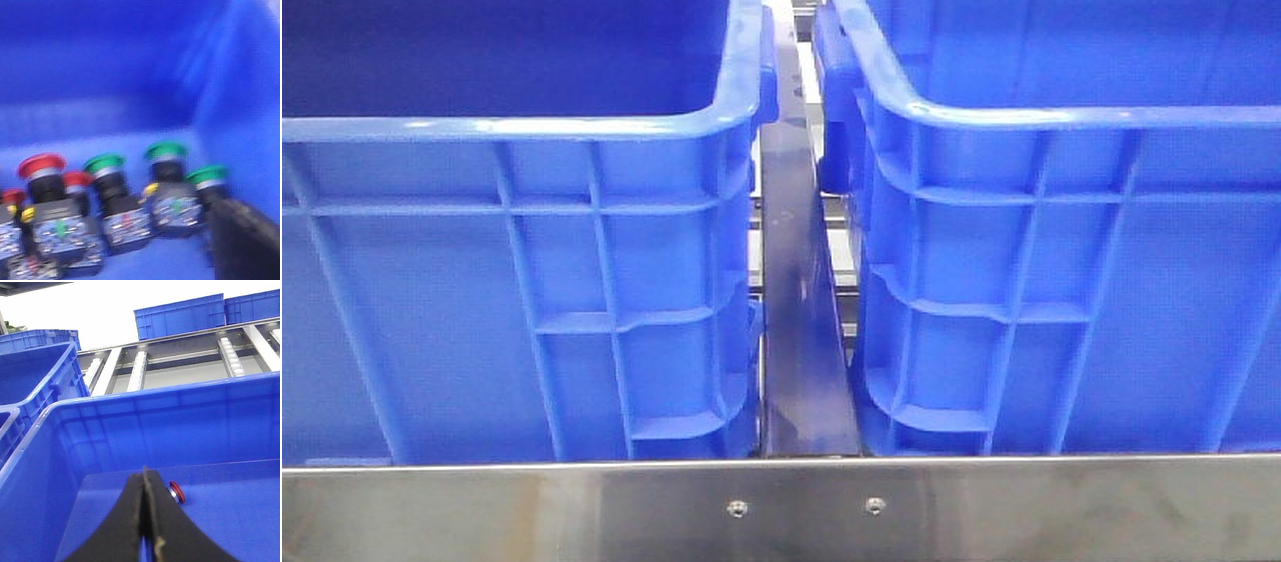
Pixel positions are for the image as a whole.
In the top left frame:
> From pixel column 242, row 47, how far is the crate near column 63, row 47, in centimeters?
14.4
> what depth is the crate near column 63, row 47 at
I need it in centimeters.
41.6
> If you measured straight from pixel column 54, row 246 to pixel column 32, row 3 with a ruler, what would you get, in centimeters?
17.4
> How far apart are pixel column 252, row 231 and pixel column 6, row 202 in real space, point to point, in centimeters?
29.0
